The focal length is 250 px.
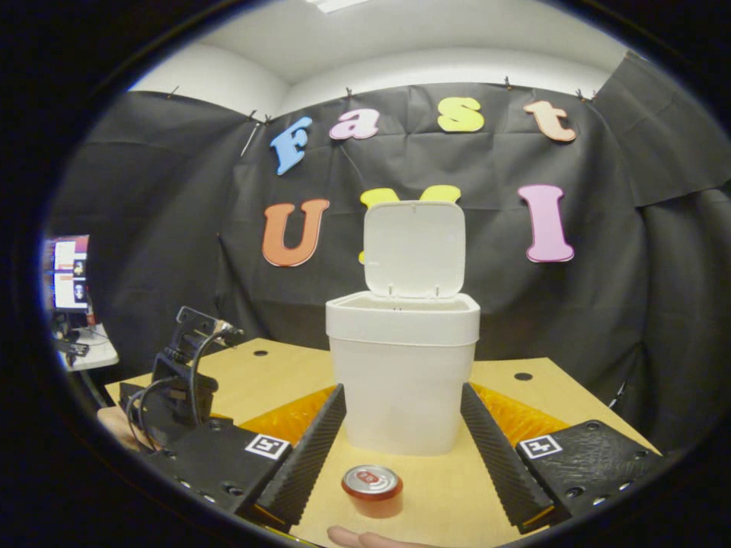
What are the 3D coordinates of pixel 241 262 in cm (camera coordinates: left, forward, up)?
(56.4, 99.6, 6.4)

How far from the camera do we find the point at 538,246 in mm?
615

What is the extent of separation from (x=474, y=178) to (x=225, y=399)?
1069mm

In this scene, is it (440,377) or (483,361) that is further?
(483,361)

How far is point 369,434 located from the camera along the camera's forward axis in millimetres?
306

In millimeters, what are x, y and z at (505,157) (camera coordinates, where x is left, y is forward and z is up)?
(-483, 682, 498)

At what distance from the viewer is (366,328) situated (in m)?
0.29

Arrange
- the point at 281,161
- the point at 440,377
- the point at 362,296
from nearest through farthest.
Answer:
the point at 440,377 < the point at 362,296 < the point at 281,161

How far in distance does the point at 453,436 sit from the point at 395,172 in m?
0.91

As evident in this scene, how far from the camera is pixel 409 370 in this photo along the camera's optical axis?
27.5cm

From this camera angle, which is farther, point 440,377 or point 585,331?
point 585,331

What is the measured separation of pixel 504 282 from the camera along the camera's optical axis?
672 mm

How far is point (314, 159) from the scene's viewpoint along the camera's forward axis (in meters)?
0.96

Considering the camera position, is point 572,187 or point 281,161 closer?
point 572,187

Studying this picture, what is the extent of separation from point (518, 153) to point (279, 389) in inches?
45.48

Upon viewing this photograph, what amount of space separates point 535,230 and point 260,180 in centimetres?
118.6

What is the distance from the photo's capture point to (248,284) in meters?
0.99

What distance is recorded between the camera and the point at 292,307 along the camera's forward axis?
36.14 inches

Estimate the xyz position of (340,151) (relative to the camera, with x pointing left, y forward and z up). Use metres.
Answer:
(0.129, 0.922, 0.597)

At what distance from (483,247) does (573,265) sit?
32.4 cm

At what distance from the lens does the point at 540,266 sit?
61.8 cm

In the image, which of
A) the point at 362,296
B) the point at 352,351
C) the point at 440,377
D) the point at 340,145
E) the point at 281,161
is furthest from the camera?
the point at 281,161

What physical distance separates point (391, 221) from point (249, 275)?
0.79 m
